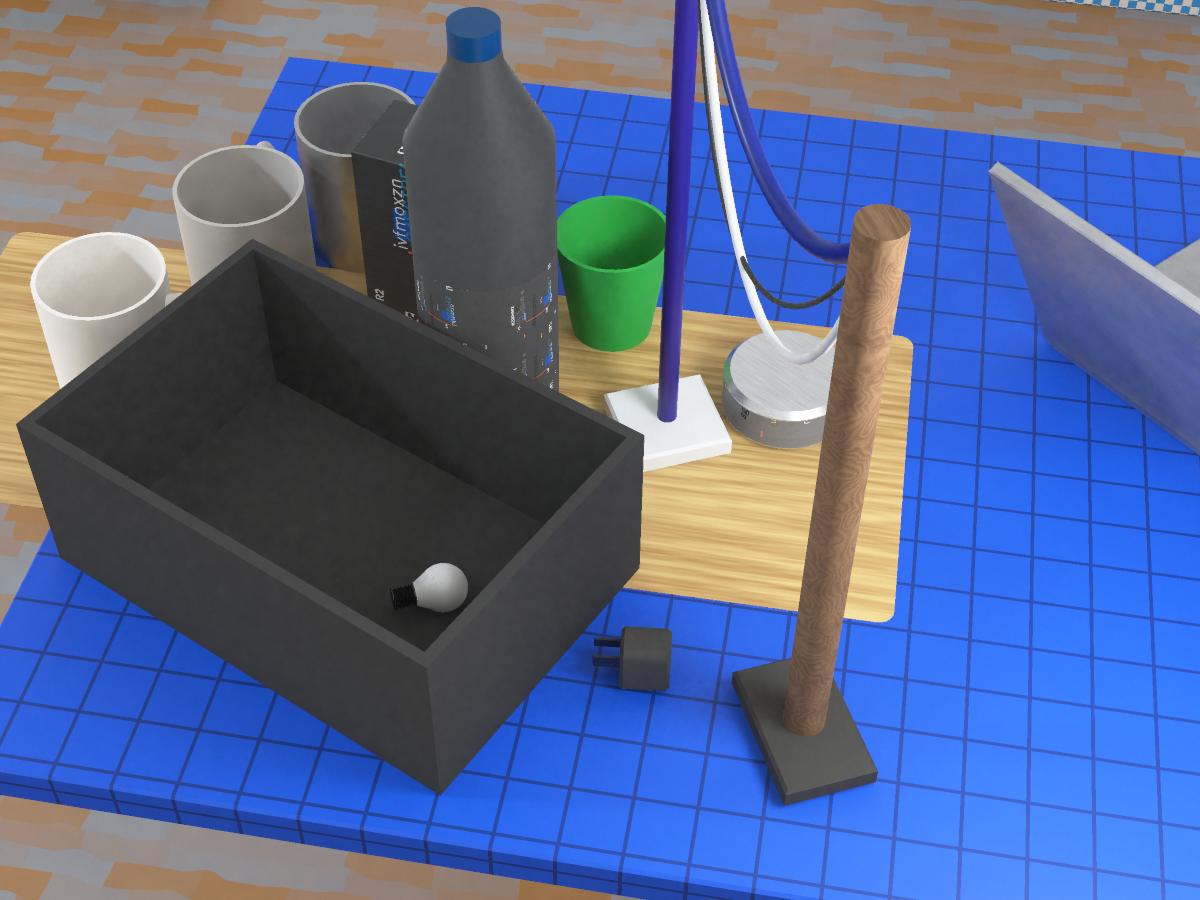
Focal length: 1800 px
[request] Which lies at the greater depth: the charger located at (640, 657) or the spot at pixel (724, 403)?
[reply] The spot at pixel (724, 403)
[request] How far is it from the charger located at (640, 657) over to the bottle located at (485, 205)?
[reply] About 10.7in
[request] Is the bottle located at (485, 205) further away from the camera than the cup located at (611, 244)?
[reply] No
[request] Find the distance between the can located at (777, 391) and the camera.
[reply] About 46.2in
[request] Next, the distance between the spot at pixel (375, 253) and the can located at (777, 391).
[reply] About 11.3in
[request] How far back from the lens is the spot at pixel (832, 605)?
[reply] About 36.5in
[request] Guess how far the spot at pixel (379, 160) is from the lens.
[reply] About 45.4in
